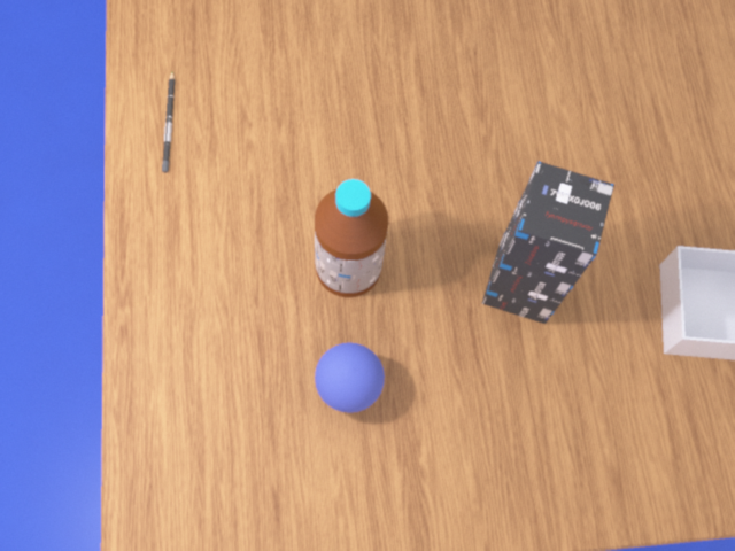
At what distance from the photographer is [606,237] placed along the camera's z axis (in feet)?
3.128

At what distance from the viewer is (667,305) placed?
2.984ft

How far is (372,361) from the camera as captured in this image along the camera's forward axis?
32.75 inches

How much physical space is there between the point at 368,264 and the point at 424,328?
0.356 ft

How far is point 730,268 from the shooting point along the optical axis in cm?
93.2

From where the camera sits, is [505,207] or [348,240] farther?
[505,207]

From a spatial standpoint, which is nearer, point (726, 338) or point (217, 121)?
point (726, 338)

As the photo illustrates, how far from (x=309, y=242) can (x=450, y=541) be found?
333 mm

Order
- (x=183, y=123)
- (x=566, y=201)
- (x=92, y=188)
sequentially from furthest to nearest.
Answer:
(x=92, y=188)
(x=183, y=123)
(x=566, y=201)

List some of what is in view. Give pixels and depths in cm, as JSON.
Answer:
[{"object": "bottle", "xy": [350, 239], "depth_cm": 79.6}, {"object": "pencil", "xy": [168, 124], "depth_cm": 97.2}, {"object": "box", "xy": [548, 242], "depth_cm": 74.8}, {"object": "ball", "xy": [349, 378], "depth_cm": 81.6}]

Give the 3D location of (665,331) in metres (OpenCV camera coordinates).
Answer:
(0.306, 0.057, 0.910)

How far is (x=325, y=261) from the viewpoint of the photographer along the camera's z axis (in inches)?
33.31

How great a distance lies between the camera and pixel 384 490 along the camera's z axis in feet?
2.773

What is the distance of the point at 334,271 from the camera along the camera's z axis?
33.64 inches

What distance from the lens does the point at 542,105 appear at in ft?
3.315

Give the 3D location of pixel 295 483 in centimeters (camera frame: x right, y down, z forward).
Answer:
(-6.8, 19.9, 84.4)

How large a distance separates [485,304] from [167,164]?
37.1cm

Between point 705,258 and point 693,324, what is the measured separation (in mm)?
69
